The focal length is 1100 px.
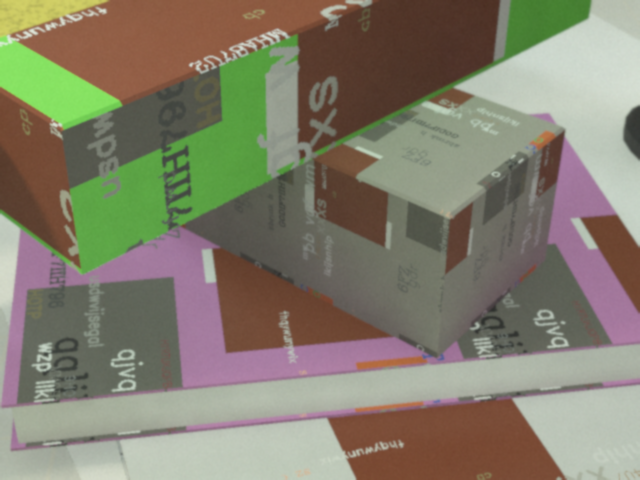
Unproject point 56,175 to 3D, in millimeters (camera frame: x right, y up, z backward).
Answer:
(-54, 13, -225)

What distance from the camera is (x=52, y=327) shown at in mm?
293

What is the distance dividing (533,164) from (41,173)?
0.126m

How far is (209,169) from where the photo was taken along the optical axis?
0.824ft

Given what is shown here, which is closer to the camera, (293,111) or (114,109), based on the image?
(114,109)

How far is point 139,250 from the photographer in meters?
0.322

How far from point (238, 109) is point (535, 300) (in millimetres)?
106

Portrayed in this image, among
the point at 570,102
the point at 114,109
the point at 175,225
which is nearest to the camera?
the point at 114,109

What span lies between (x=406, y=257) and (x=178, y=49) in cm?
7.6

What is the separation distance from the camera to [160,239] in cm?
32.6

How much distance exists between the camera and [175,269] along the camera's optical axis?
1.032 feet

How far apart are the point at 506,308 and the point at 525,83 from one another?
0.626 feet

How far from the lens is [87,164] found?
224mm

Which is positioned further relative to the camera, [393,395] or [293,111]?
[393,395]

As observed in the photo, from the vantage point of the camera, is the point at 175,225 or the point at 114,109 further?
the point at 175,225

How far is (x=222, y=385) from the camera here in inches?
10.89

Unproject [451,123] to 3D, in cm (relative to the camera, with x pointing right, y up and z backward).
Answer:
(3.5, 3.1, -29.3)

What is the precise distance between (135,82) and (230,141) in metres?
0.030

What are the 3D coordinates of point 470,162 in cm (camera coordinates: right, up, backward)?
(3.8, 2.0, -27.7)

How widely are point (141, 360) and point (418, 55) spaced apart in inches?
4.23

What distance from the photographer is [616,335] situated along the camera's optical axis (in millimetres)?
293

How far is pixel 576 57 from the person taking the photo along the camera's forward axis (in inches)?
19.25

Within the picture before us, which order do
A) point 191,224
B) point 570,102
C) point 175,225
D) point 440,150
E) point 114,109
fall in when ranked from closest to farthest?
point 114,109 < point 175,225 < point 440,150 < point 191,224 < point 570,102
